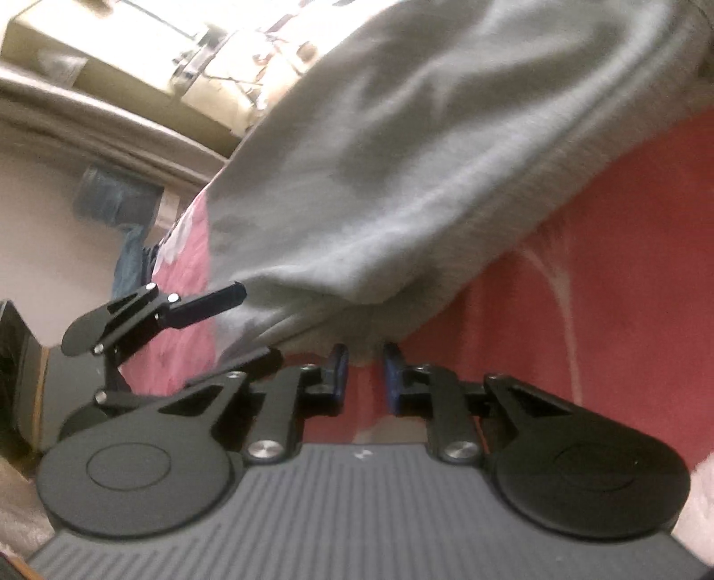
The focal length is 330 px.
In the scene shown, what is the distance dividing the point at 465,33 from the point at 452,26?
0.037 ft

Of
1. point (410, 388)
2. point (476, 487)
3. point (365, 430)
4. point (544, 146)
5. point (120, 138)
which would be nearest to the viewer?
point (476, 487)

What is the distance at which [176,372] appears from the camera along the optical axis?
36.1 centimetres

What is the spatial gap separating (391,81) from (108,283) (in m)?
1.468

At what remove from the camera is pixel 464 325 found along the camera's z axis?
159 millimetres

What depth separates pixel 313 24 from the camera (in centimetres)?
168.5

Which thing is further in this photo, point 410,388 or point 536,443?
point 410,388

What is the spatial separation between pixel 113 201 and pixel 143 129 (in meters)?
0.325

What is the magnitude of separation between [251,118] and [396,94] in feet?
5.989

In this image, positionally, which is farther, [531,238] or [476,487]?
[531,238]

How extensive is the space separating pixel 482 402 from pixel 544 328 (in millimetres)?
73

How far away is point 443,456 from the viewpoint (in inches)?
2.12

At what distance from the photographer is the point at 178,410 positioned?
66 mm

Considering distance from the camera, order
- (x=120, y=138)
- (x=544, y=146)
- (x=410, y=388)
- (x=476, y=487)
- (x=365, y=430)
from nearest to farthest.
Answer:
(x=476, y=487), (x=410, y=388), (x=544, y=146), (x=365, y=430), (x=120, y=138)

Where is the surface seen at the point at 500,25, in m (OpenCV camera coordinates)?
(0.086, -0.160, 0.145)

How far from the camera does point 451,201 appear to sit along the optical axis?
0.494 feet

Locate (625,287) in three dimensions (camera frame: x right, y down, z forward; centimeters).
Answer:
(11.5, 0.3, 11.0)

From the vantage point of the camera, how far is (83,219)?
3.292ft

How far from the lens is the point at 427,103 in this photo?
17.6 centimetres

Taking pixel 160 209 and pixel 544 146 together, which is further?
pixel 160 209

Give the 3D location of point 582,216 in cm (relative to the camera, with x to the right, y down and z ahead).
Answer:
(10.6, -3.1, 13.0)

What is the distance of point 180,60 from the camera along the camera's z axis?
4.169ft

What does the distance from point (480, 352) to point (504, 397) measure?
3.15 inches
